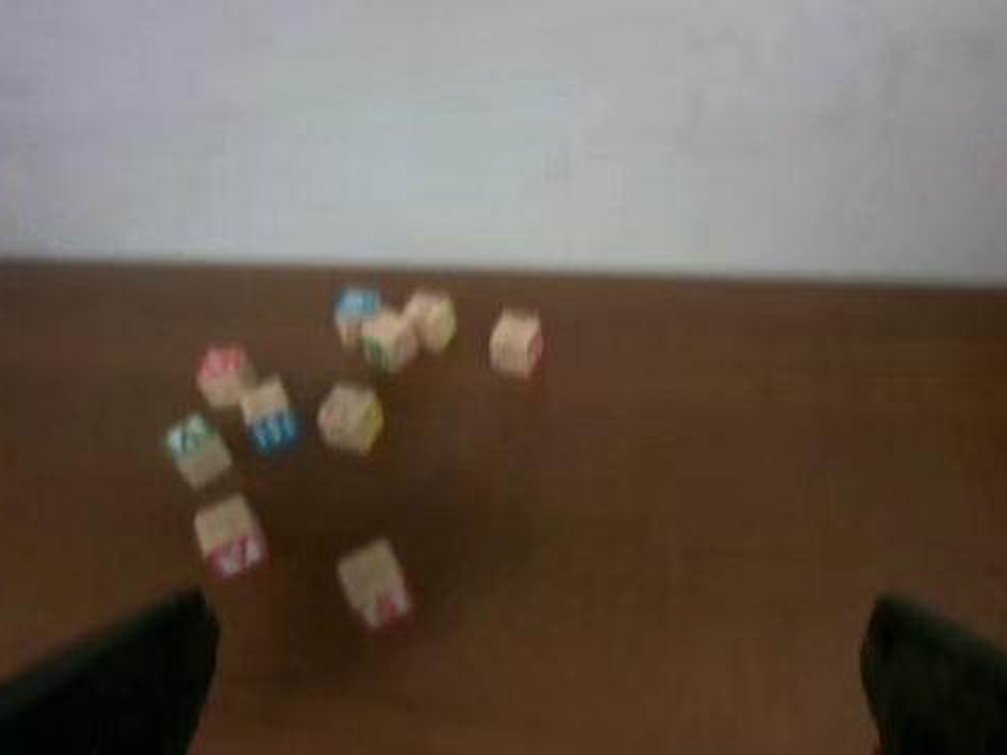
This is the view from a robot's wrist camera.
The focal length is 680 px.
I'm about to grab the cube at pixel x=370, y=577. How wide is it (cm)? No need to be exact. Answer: 3 cm.
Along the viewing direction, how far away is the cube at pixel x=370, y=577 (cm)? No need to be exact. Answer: 37 cm.
